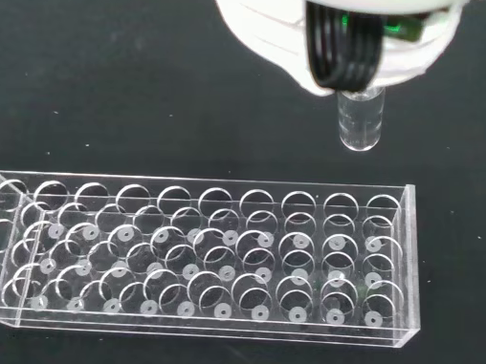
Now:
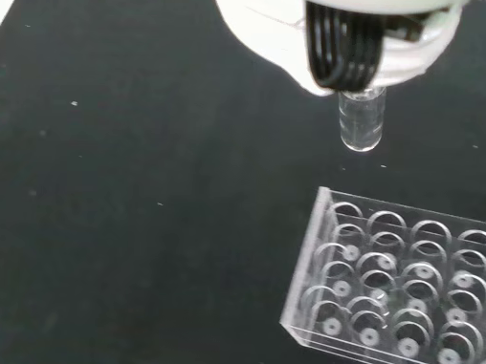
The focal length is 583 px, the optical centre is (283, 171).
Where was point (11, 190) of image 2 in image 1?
out of view
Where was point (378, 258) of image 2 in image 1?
[85, 231]
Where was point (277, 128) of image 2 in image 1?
out of view
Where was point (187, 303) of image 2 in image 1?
out of view
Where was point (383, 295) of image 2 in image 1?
[91, 265]
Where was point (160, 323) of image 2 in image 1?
out of view
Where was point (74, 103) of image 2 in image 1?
out of view
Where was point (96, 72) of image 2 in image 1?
out of view
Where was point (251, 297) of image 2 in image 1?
out of view
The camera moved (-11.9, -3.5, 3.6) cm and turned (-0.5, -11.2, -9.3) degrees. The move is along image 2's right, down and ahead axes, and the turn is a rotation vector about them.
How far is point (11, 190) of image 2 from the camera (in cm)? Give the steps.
In image 1: out of view, so can't triangulate
Estimated depth ≈ 44.7 cm
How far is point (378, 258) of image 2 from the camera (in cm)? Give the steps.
In image 1: (85, 231)
Lens distortion: small
Corrected for the turn = (85, 231) rotated by (0.5, 11.2, 9.3) degrees = (199, 201)
Shift in x = 199 - 378 = -179 px
Pixels from centre = 199 - 283 = -84 px
Depth = (focal length · move right - pixels from centre · move ahead) / shift = (583 · (-11.9) - (-84) · 3.6) / (-179) = (-6937.7 - (-302.4)) / (-179) = -6635.3 / (-179) = 37.1 cm
